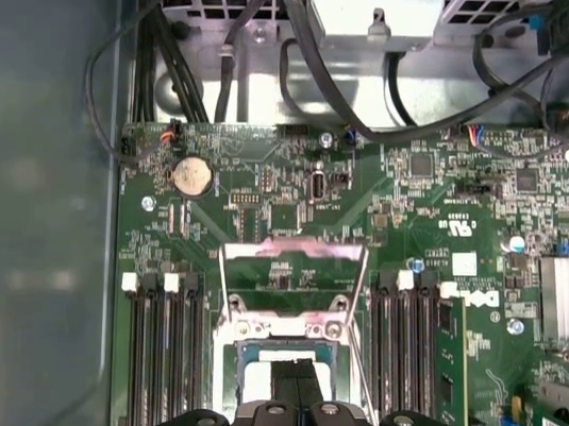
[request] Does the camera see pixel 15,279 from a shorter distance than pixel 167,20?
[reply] yes
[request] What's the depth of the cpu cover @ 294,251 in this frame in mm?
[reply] 224 mm
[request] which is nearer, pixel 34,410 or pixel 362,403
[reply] pixel 34,410
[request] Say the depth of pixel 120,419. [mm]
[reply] 212 mm
